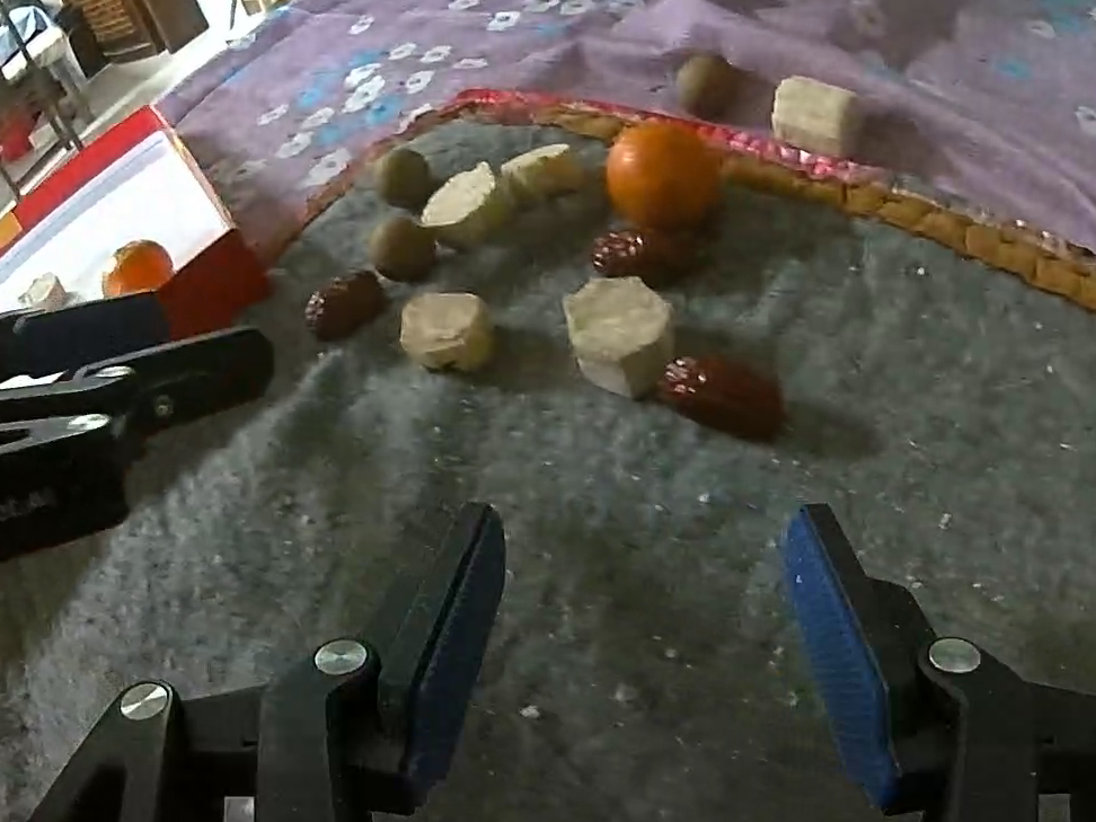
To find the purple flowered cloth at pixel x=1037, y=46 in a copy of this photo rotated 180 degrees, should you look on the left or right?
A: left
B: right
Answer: A: left
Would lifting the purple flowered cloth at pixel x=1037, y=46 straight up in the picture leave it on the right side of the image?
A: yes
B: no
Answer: A: yes
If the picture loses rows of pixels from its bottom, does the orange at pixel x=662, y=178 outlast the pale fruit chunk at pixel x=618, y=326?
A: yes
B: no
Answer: A: yes
